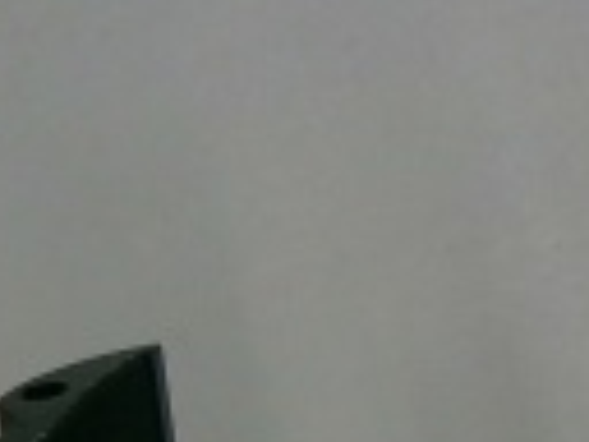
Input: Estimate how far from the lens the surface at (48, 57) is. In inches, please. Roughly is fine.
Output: 12 inches
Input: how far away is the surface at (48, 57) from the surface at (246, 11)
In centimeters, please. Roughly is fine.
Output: 5 centimeters
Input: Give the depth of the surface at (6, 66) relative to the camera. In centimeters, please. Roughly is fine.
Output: 30 centimeters
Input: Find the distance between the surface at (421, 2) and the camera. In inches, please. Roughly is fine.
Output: 11 inches
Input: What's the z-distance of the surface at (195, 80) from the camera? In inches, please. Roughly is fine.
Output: 11 inches
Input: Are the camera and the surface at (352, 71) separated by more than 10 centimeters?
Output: yes
